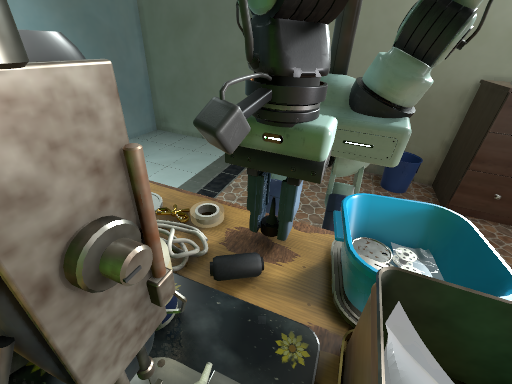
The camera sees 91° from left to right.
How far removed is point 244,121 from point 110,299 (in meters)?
0.115

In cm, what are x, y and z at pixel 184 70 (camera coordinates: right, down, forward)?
(-70.5, -119.7, 245.9)

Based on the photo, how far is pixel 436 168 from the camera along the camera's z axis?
2032 mm

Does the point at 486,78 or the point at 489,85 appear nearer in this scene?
the point at 489,85

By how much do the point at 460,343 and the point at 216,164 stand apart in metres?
2.138

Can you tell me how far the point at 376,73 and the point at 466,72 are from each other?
1737 millimetres

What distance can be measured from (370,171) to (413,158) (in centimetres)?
36.2

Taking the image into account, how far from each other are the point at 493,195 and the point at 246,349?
2.070 meters

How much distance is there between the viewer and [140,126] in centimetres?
270.5

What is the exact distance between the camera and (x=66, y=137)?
65 mm

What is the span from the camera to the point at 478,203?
1.642 meters

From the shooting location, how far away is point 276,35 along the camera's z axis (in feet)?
0.568

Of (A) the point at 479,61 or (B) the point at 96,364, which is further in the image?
(A) the point at 479,61

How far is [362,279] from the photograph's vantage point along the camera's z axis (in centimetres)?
19.5

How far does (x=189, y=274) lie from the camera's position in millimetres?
248

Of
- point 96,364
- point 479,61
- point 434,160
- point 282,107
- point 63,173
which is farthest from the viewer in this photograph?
point 434,160

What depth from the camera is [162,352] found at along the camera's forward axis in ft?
0.591

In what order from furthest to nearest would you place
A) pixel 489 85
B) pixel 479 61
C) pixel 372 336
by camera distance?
pixel 479 61 → pixel 489 85 → pixel 372 336

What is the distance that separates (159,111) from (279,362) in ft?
9.933

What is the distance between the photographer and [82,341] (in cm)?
8.6

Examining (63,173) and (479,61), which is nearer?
(63,173)

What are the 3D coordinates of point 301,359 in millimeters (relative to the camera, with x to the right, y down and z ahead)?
(33, 122, 181)

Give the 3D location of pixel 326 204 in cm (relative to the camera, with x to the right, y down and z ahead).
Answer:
(20.5, 3.6, 72.7)
